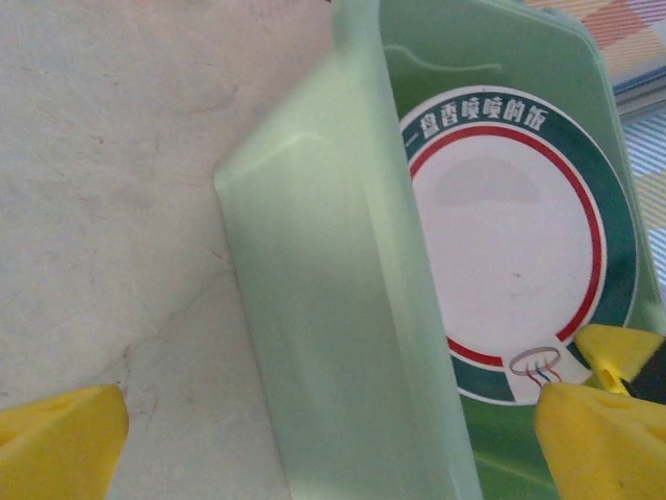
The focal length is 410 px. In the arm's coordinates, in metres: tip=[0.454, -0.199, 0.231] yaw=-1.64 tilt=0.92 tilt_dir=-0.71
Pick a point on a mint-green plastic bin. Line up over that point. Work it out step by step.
Mint-green plastic bin: at (325, 234)
Where the gripper would land: (122, 371)
Offset right in the image: about 0.053 m
Offset up in the image: about 0.065 m
Image right, in the arm's axes = (cos(yaw), sin(yaw)) = (cos(-1.64), sin(-1.64)) = (-0.069, -0.998)
Image up, in the arm's axes = (-sin(yaw), cos(yaw)) = (0.998, -0.069)
Move = offset right * image right + offset up * image up = 0.053 * (-0.069, -0.998) + 0.065 * (0.998, -0.069) = (0.061, -0.057) m
Target = tip + move = (0.454, -0.199) + (0.061, -0.057) = (0.515, -0.256) m
Length of the move = sqrt(0.061^2 + (-0.057)^2) = 0.083 m
Already lined up (within 0.02 m)? 0.083 >= 0.02, so no
